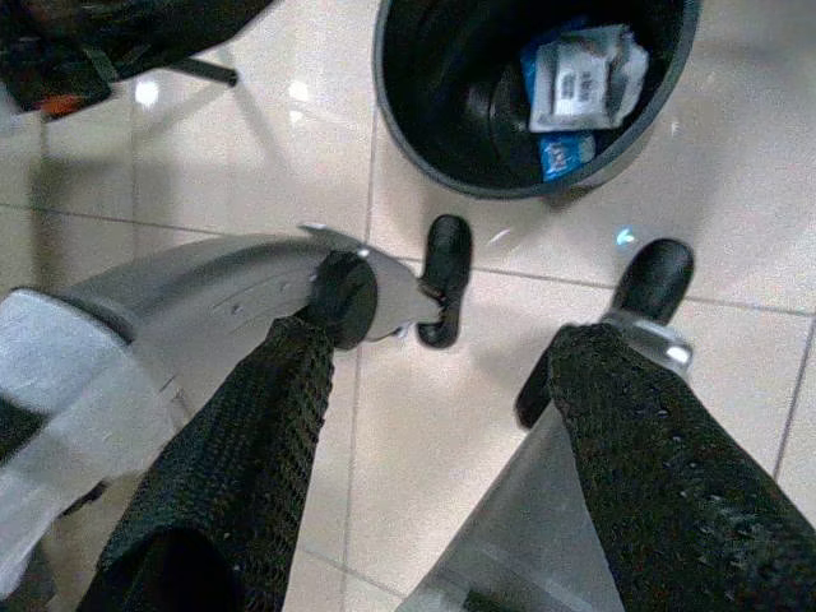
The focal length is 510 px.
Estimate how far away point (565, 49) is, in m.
0.573
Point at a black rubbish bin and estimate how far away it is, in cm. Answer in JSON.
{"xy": [451, 98], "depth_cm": 59.5}
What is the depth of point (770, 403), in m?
0.559
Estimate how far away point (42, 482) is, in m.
0.189
